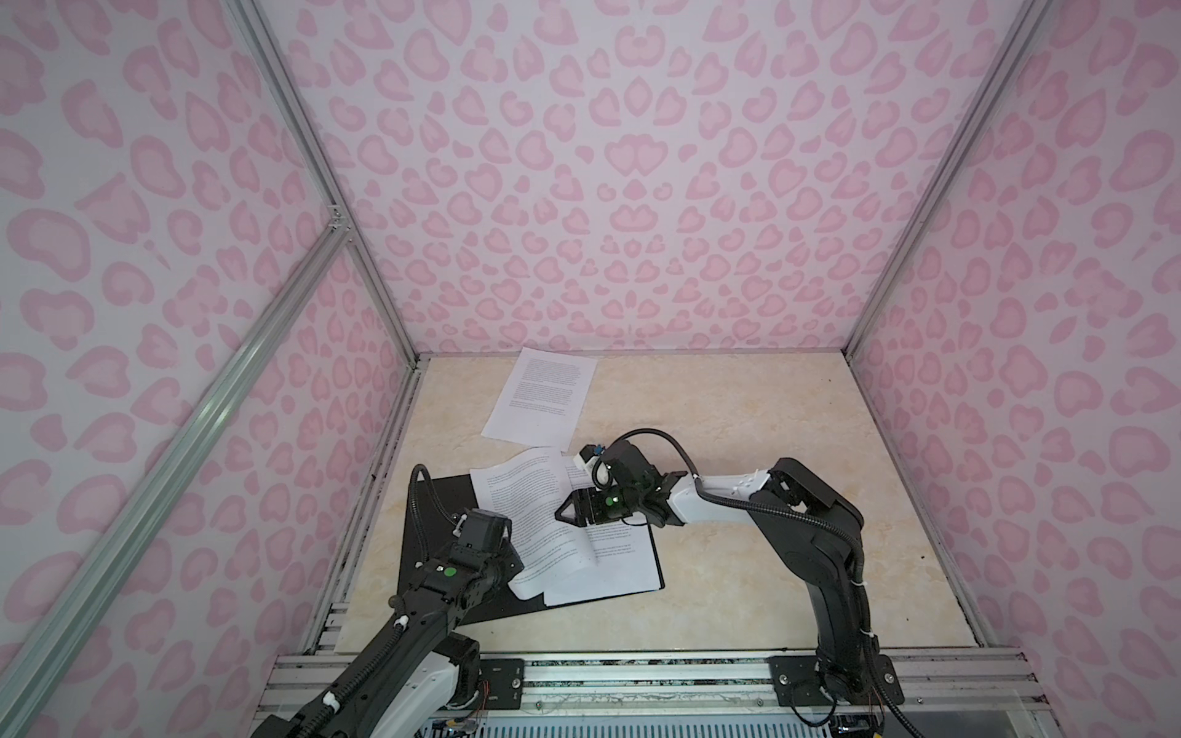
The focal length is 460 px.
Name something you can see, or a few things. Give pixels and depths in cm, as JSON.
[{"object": "aluminium base rail", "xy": [555, 684], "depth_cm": 76.3}, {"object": "aluminium frame diagonal bar", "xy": [146, 511], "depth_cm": 52.5}]
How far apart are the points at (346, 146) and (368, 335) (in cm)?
40.2
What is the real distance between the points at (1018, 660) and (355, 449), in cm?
132.6
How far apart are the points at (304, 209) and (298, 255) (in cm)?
9.3
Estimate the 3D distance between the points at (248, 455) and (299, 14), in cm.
69.7
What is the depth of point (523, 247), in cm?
103.6
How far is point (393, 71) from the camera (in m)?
0.781
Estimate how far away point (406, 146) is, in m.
0.867
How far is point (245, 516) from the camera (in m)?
0.724
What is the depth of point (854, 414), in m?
1.107
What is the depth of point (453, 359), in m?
1.235
